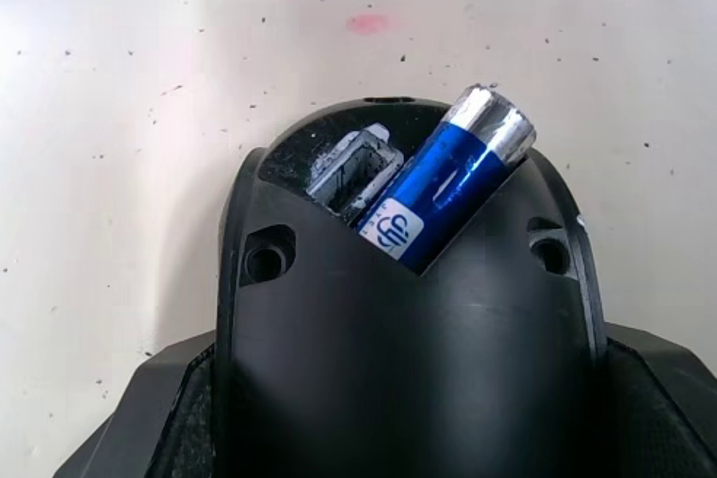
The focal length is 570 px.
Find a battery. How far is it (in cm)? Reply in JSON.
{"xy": [483, 137], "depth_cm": 8.5}
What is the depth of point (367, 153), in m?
0.092
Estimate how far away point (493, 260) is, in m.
0.084
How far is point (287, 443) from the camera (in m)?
0.077
